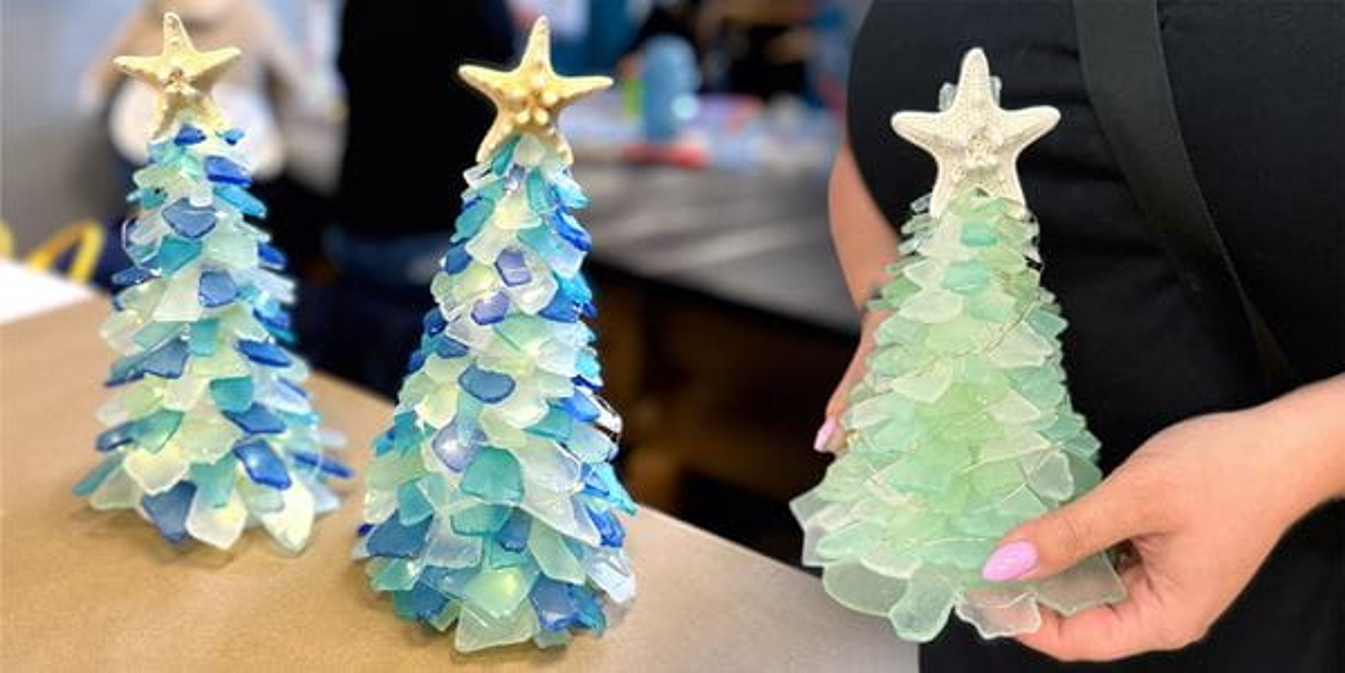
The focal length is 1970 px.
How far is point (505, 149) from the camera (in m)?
0.706
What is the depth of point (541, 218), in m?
0.704
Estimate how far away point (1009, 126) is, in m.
0.680
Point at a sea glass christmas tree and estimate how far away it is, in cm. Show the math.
Pixel: (505, 404)
Opposite edges: (487, 647), (541, 19)
Span in the image = √((541 − 487)² + (647 − 19)²) = 630 px
Physical span ≈ 23.0 cm
Distance from the camera = focal length × physical span ÷ span in the image = 1970 × 23.0 ÷ 630 = 71.9 cm
